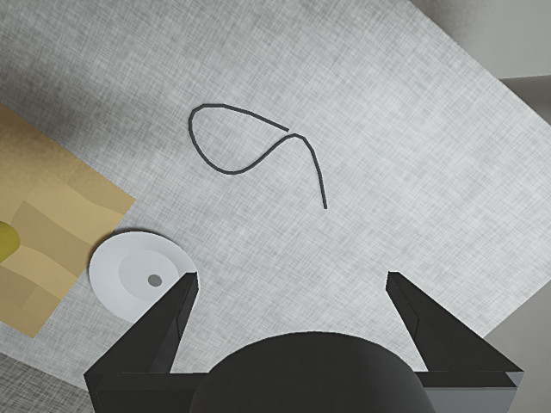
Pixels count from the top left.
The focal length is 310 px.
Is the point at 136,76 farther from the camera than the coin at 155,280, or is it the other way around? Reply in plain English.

It would be the coin at 155,280.

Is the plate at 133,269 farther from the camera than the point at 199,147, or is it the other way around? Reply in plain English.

It would be the plate at 133,269.

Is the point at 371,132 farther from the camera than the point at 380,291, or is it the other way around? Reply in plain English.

It would be the point at 380,291.

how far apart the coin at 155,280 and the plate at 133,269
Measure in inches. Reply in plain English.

Somewhere around 1.4 in.

